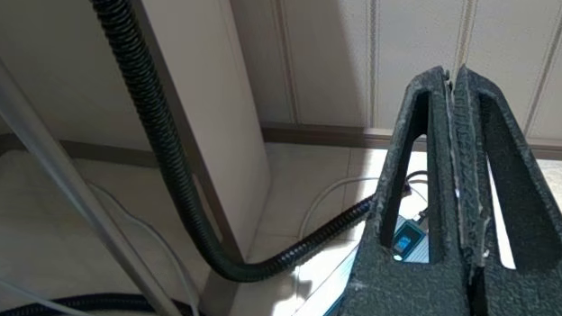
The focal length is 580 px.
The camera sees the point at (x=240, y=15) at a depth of 82.0 centimeters.
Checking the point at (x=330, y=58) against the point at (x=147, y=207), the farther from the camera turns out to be the point at (x=147, y=207).
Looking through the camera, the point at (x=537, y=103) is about 84.6 centimeters away.
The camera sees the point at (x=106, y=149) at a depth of 105.5 centimeters.
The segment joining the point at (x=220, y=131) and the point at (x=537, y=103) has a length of 48.4 centimeters.
